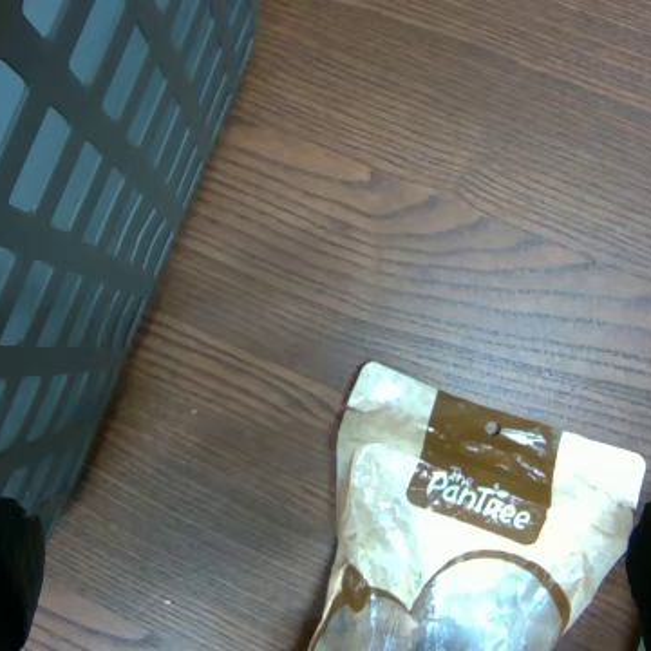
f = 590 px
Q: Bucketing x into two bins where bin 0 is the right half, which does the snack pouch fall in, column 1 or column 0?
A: Column 0
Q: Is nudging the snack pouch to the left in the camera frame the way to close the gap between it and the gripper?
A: Yes
